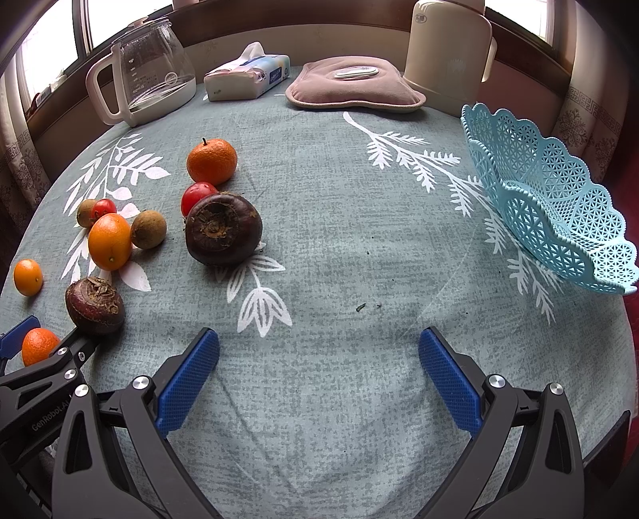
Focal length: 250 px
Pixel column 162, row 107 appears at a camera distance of 29 cm.
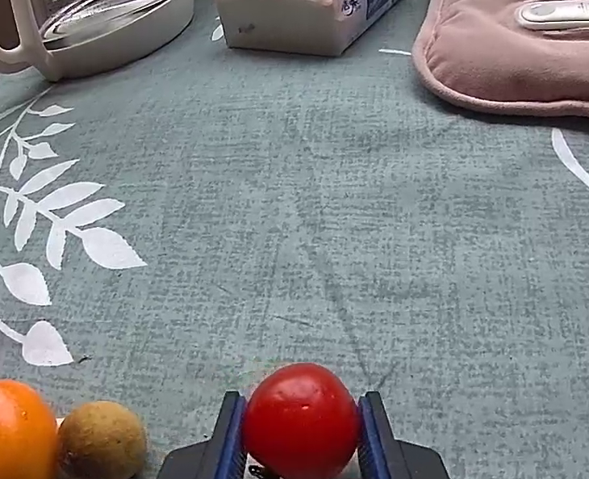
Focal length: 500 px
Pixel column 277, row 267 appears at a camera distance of 18 cm.
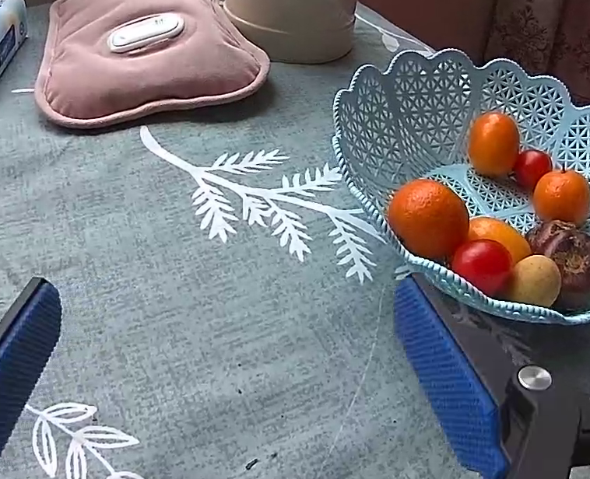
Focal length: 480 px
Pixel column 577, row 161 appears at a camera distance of 29 cm.
